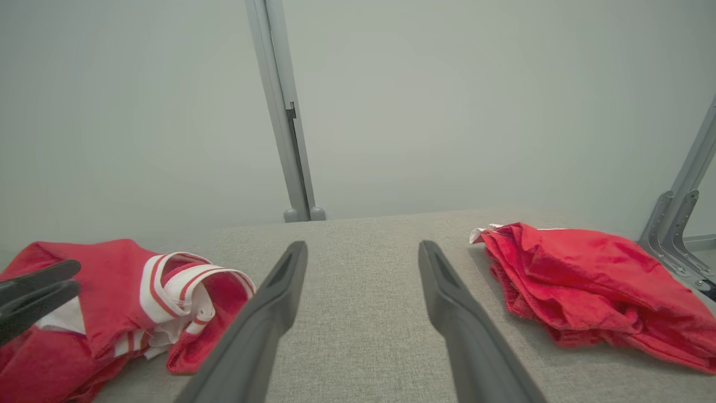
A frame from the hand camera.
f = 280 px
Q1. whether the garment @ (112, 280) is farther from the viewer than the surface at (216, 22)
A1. no

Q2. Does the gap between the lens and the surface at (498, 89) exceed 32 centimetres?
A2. yes

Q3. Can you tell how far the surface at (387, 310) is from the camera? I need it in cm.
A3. 24.4 centimetres

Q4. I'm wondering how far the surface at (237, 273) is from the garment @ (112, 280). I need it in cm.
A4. 8.8 centimetres

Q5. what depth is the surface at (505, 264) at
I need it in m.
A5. 0.236 metres

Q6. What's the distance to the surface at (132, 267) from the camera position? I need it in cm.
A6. 20.8 centimetres

